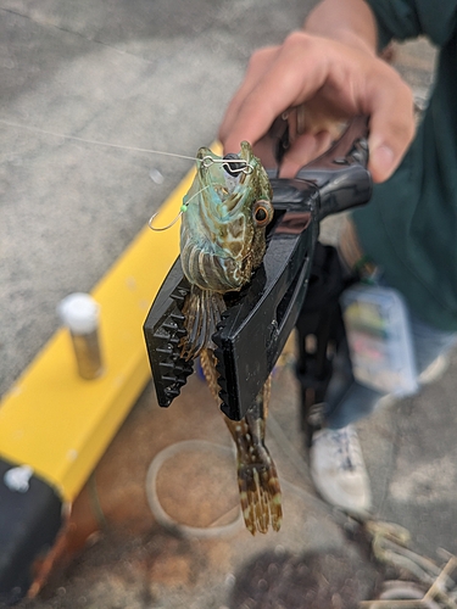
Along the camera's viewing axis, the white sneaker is 1.234 meters out.
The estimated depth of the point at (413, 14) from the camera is 0.892 meters.
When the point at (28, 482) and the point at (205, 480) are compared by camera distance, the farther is the point at (205, 480).
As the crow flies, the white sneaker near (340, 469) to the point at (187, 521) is 0.263 meters.
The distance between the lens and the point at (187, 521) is 1.175 meters.
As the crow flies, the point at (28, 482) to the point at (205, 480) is 0.390 meters.
